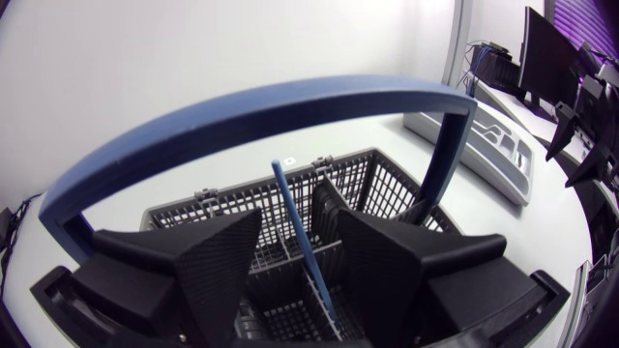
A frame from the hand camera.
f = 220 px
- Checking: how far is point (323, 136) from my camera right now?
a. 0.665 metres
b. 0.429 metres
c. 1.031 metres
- b. 0.429 metres
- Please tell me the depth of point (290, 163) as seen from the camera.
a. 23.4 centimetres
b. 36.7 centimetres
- b. 36.7 centimetres
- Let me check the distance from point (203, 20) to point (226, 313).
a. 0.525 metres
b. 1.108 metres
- a. 0.525 metres
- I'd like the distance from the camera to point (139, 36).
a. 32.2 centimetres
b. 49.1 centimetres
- a. 32.2 centimetres
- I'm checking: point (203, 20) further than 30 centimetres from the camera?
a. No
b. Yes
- b. Yes
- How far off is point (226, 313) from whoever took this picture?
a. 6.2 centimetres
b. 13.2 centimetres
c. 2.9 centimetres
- a. 6.2 centimetres
